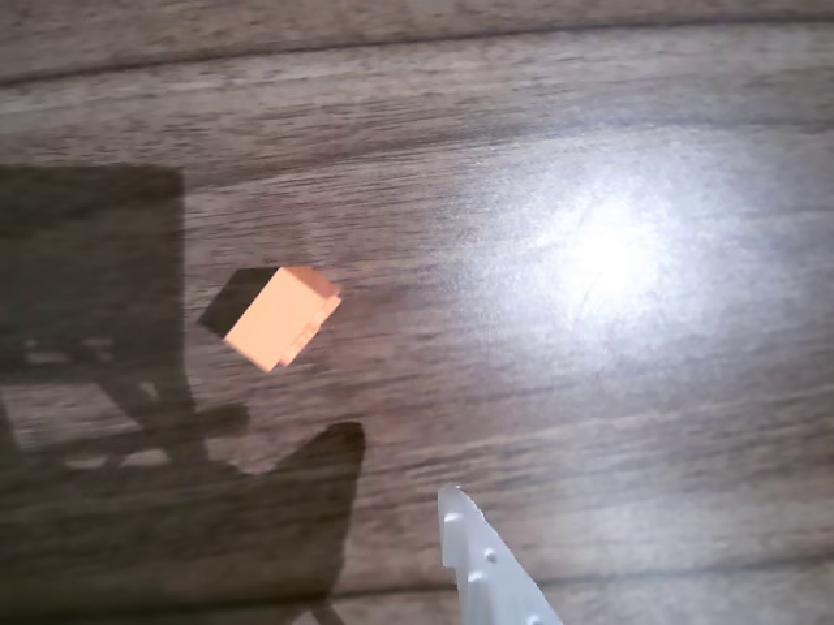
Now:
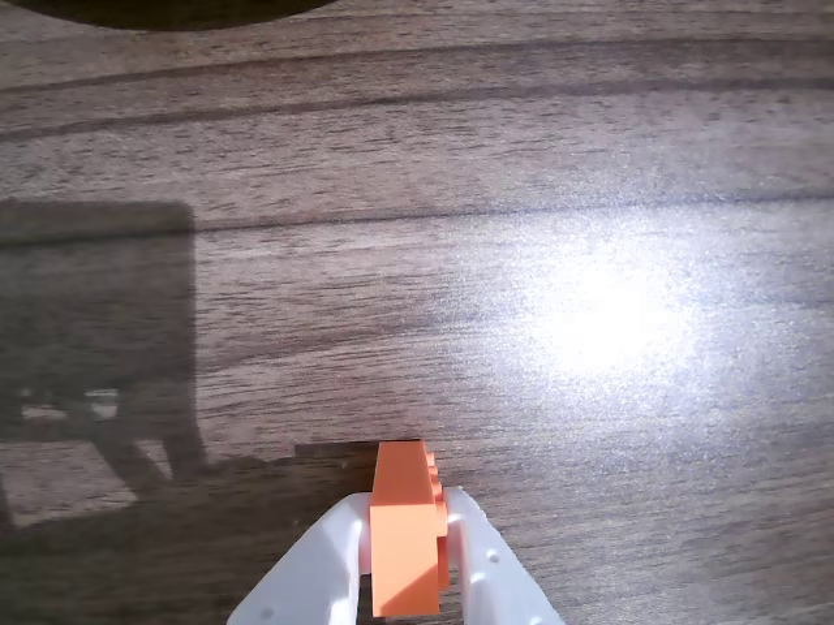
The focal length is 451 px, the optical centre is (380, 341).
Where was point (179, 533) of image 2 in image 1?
[149, 346]
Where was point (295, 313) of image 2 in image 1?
[238, 143]
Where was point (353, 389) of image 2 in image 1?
[298, 215]
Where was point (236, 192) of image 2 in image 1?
[174, 26]
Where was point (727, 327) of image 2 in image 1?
[638, 147]
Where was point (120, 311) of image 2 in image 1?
[74, 146]
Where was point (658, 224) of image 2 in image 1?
[577, 49]
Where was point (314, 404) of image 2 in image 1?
[263, 229]
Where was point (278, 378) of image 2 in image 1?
[227, 205]
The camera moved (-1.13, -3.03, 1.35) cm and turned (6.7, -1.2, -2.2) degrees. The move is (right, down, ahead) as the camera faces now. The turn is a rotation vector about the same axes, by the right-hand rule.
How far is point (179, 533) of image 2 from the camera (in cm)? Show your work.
In image 1: (149, 346)
Lens distortion: small
Without the rotation = (149, 346) rotated by (-6.7, 1.2, 2.2) degrees = (158, 390)
Disparity in y = 390 - 533 = -143 px
Pixels from centre = 390 - 341 = 49 px
Depth = (focal length · move down - pixels from centre · move ahead) / disparity = (451 · (-3.03) - 49 · 1.35) / (-143) = (-1366.53 - 66.15) / (-143) = -1432.68 / (-143) = 10.0 cm
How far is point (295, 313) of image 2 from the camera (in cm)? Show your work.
In image 1: (238, 143)
Lens distortion: small
Without the rotation = (238, 143) rotated by (-6.7, 1.2, 2.2) degrees = (260, 199)
Disparity in y = 199 - 313 = -114 px
Pixels from centre = 199 - 341 = -142 px
Depth = (focal length · move down - pixels from centre · move ahead) / disparity = (451 · (-3.03) - (-142) · 1.35) / (-114) = (-1366.53 - (-191.7)) / (-114) = -1174.83 / (-114) = 10.3 cm
